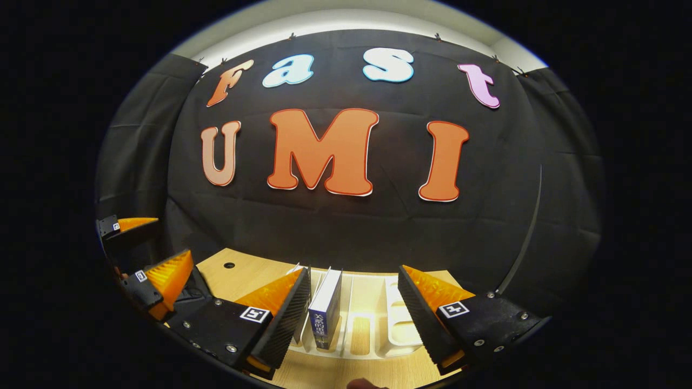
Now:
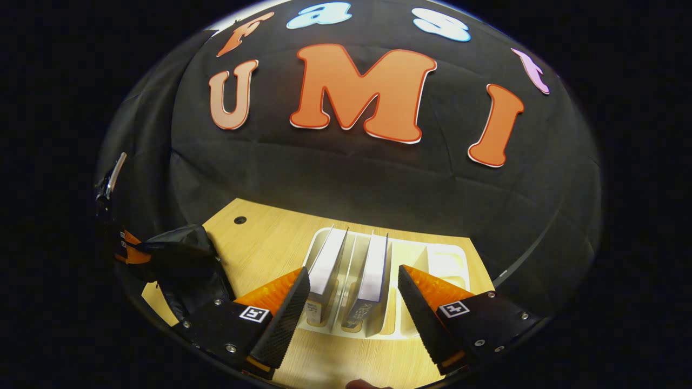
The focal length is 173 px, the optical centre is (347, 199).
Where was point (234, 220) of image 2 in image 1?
[224, 265]
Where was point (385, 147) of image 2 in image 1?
[344, 202]
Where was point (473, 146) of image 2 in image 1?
[422, 187]
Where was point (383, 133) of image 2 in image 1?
[340, 189]
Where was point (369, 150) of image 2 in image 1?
[331, 205]
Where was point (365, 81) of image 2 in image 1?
[322, 144]
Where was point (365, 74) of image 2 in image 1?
[322, 138]
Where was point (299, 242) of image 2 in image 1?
hidden
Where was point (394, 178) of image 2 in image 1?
[357, 226]
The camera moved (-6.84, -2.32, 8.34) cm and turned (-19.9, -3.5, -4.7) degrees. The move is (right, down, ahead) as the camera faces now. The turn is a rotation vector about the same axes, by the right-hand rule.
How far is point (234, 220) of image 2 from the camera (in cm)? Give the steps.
Match in image 1: (224, 265)
Lens distortion: too large to triangulate
Estimated depth ~ 60.6 cm
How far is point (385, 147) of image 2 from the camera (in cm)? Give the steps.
Match in image 1: (344, 202)
Lens distortion: too large to triangulate
Estimated depth ~ 42.8 cm
